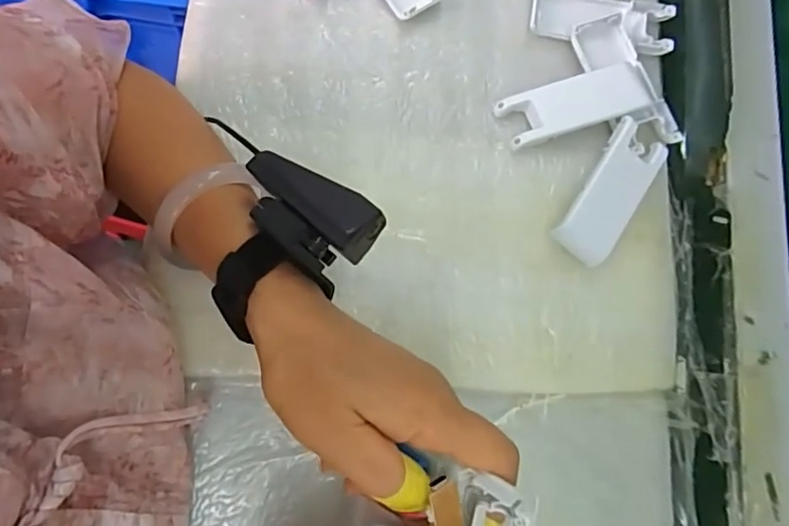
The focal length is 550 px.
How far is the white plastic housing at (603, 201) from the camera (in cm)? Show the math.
Edge pixels: (640, 125), (565, 249)
Real size ~ 10.0 cm
Apparent size = sqrt((640 - 565)**2 + (249 - 125)**2) = 145 px
Depth = focal length * real size / apparent size = 550 * 10.0 / 145 = 37.9 cm
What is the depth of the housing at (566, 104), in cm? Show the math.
Edge pixels: (497, 116), (645, 73)
Real size ~ 11.0 cm
Apparent size = sqrt((645 - 497)**2 + (116 - 73)**2) = 154 px
Depth = focal length * real size / apparent size = 550 * 11.0 / 154 = 39.3 cm
